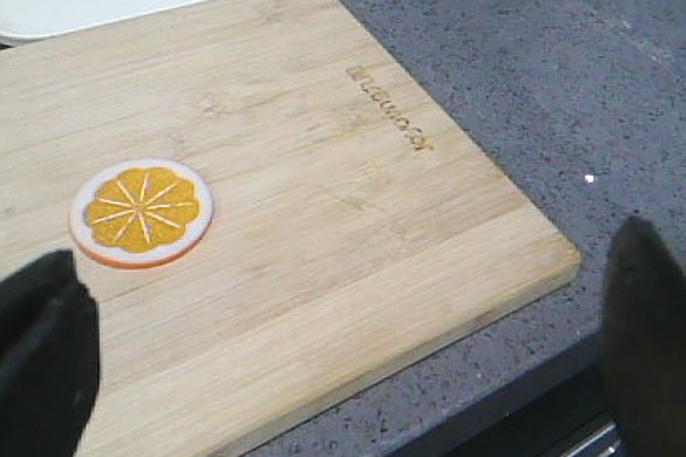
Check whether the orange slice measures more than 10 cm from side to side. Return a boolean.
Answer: False
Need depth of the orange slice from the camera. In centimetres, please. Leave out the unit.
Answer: 33.8
